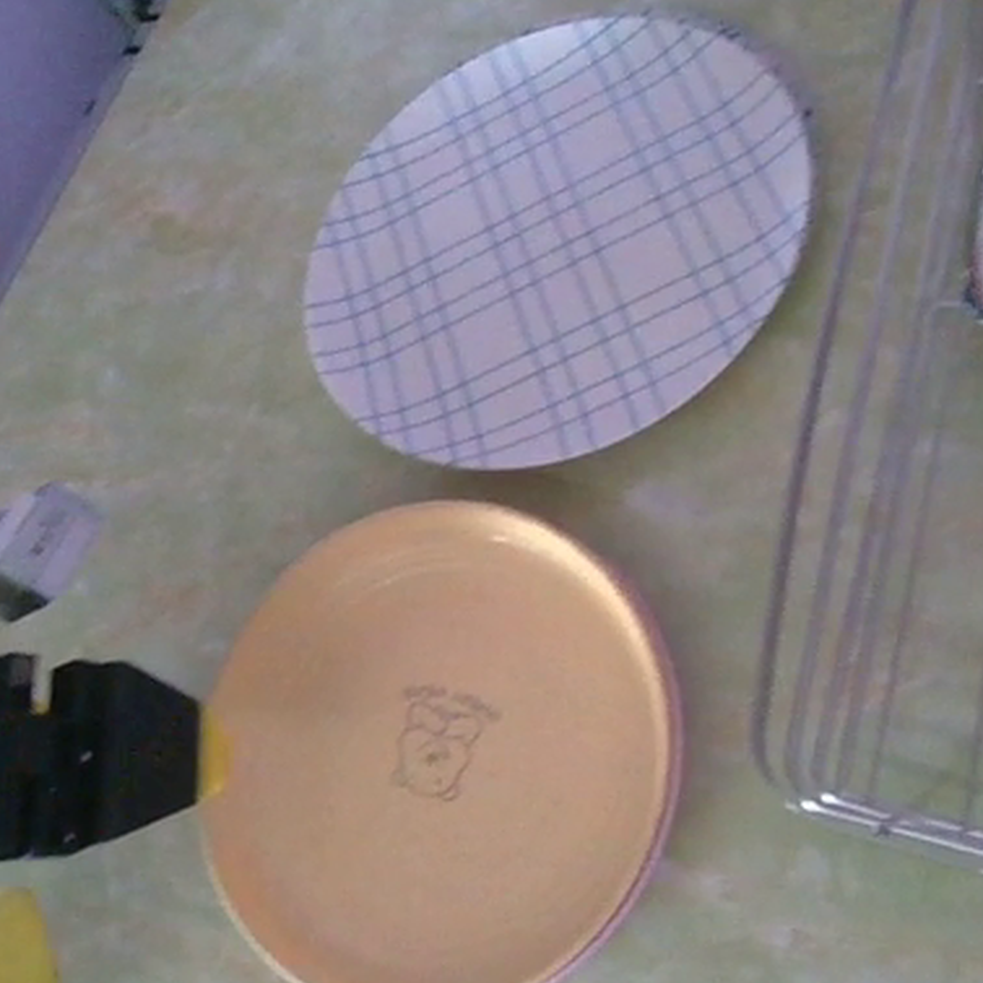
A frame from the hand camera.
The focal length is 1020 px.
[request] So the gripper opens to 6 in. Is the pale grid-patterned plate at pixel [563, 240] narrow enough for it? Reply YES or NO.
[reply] NO
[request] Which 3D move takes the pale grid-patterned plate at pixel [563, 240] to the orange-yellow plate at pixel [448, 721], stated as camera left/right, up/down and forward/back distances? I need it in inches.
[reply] left: 2.0; down: 8.6; back: 2.0
